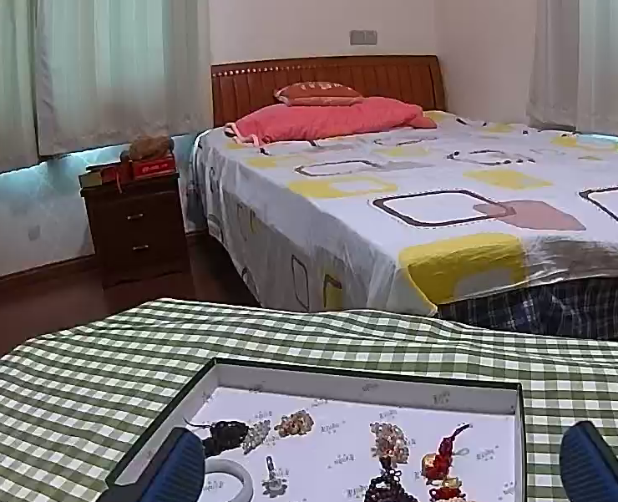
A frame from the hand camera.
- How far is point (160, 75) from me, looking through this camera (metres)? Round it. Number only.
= 2.42
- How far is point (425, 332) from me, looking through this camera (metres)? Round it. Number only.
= 0.66
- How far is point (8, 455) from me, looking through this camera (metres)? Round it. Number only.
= 0.46
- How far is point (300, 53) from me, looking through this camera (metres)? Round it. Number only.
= 2.74
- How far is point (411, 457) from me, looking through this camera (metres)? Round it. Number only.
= 0.42
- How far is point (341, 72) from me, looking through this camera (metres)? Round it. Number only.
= 2.79
